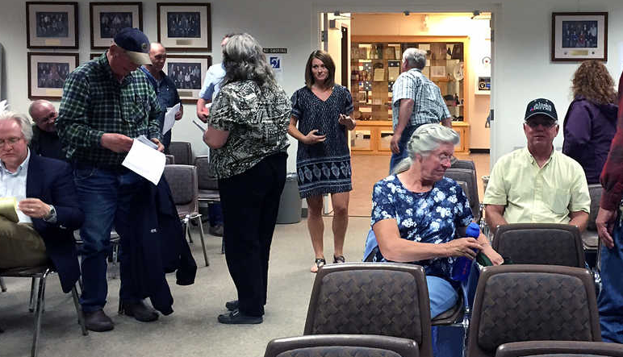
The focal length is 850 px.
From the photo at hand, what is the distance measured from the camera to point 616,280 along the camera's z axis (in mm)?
3444

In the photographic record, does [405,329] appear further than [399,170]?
No

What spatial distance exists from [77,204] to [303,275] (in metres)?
2.15

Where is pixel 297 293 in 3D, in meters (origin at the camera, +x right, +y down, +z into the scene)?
(-0.09, 0.77, 5.66)

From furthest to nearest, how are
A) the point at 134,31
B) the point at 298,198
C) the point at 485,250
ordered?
1. the point at 298,198
2. the point at 134,31
3. the point at 485,250

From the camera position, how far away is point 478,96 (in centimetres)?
1551

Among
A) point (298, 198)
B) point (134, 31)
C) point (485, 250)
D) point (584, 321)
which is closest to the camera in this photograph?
point (584, 321)

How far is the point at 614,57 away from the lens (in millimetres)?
8312

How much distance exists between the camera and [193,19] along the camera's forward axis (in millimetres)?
8851

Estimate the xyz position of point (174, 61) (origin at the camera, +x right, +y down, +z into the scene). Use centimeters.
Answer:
(-144, -123, 894)

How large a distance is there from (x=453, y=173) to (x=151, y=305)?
83.6 inches

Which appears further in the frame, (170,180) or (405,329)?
(170,180)

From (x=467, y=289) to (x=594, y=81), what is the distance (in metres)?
2.14

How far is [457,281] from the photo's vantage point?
3594 mm

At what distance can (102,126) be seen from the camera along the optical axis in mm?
4669

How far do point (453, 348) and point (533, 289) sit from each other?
2.57 ft

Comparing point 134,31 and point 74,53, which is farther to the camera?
point 74,53

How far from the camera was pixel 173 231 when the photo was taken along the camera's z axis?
4947 millimetres

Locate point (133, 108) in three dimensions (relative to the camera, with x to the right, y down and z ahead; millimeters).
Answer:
(-997, -394, 4779)

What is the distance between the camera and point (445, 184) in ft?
12.0

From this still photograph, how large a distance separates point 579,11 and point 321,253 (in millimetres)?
3924

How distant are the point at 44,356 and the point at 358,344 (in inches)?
107

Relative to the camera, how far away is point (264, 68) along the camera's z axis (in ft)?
15.3
